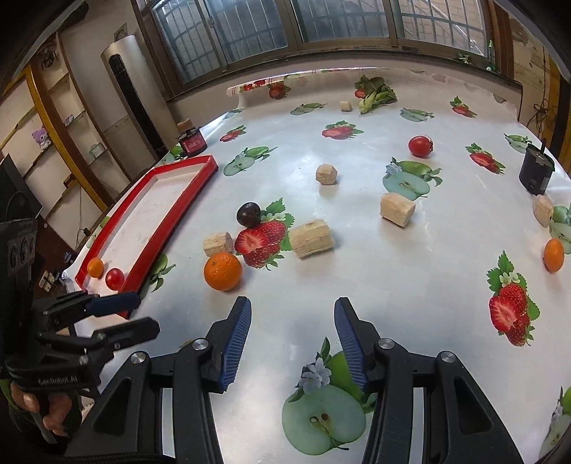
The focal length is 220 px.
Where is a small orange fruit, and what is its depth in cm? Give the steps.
Location: (223, 268)
Opposite edges: (205, 263), (239, 280)
Apparent size = √((239 - 205)² + (280 - 263)²) = 38 px
True size ≈ 3.5 cm
Depth = focal length × true size / apparent size = 220 × 3.5 / 38 = 20.3 cm
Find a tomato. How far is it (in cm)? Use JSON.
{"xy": [421, 145], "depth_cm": 24.6}
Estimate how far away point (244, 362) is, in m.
0.156
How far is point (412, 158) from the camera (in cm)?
26.3
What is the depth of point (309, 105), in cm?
49.1
